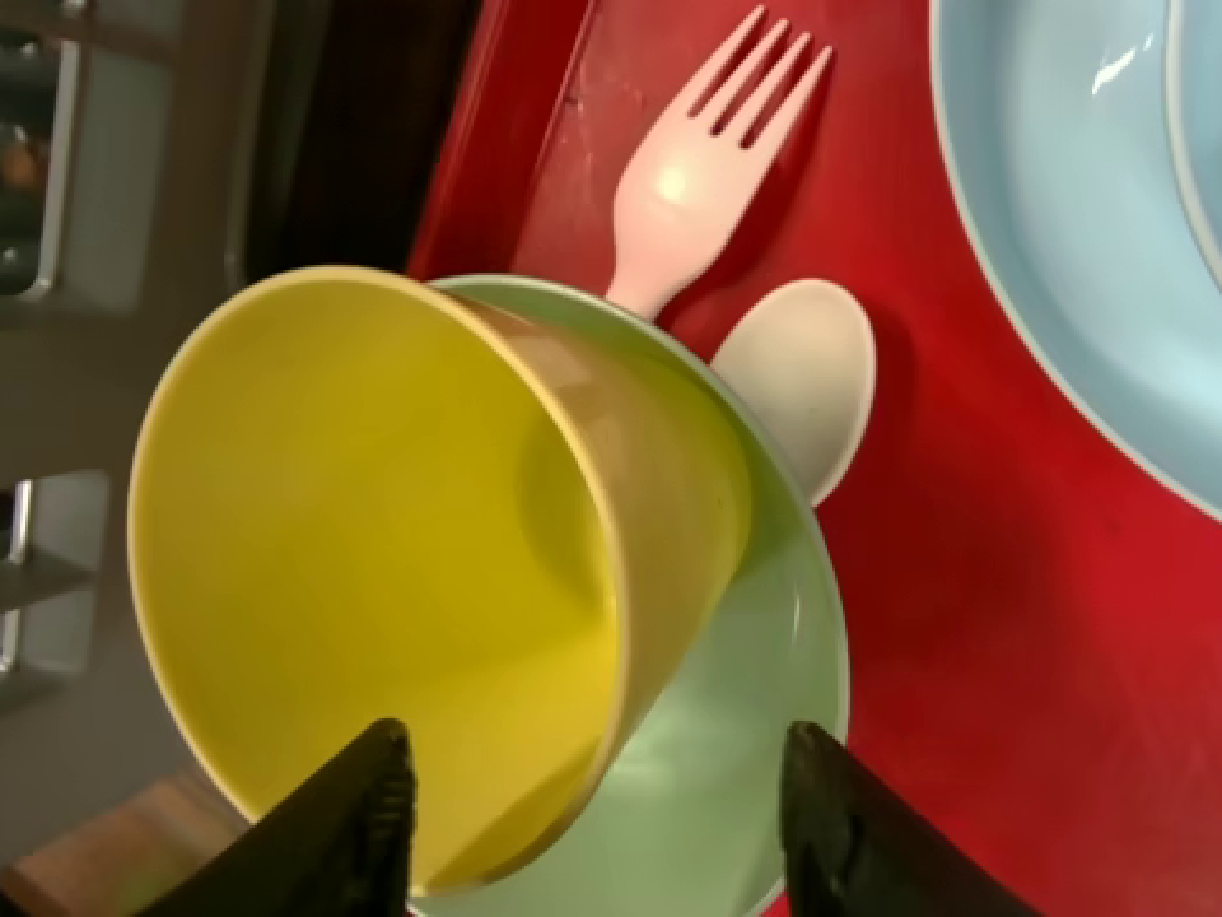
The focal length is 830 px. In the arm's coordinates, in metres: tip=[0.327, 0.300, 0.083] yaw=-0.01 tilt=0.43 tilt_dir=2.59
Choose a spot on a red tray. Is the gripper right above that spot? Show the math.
Red tray: pixel (1139, 691)
Going straight down, the gripper lands at: (750, 538)
Offset right in the picture ~ 0.074 m
Offset up in the picture ~ -0.020 m
Picture right, in the arm's axes = (cos(yaw), sin(yaw)) = (cos(-0.01), sin(-0.01)) = (1.000, -0.010)
Picture up, in the arm's axes = (-sin(yaw), cos(yaw)) = (0.010, 1.000)
Move = offset right * picture right + offset up * picture up = 0.074 * (1.000, -0.010) + (-0.020) * (0.010, 1.000) = (0.074, -0.021) m
Target = tip + move = (0.327, 0.300) + (0.074, -0.021) = (0.401, 0.279) m
Length of the move = sqrt(0.074**2 + (-0.021)**2) = 0.077 m
Lined up (within 0.02 m)? 0.077 >= 0.02, so no
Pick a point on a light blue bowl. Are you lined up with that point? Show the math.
Light blue bowl: pixel (1047, 64)
Going straight down, the gripper lands at: (750, 538)
Offset right in the picture ~ 0.046 m
Offset up in the picture ~ 0.088 m
Picture right, in the arm's axes = (cos(yaw), sin(yaw)) = (cos(-0.01), sin(-0.01)) = (1.000, -0.010)
Picture up, in the arm's axes = (-sin(yaw), cos(yaw)) = (0.010, 1.000)
Move = offset right * picture right + offset up * picture up = 0.046 * (1.000, -0.010) + 0.088 * (0.010, 1.000) = (0.047, 0.088) m
Target = tip + move = (0.327, 0.300) + (0.047, 0.088) = (0.374, 0.388) m
Length of the move = sqrt(0.047**2 + 0.088**2) = 0.100 m
Lined up (within 0.02 m)? 0.100 >= 0.02, so no
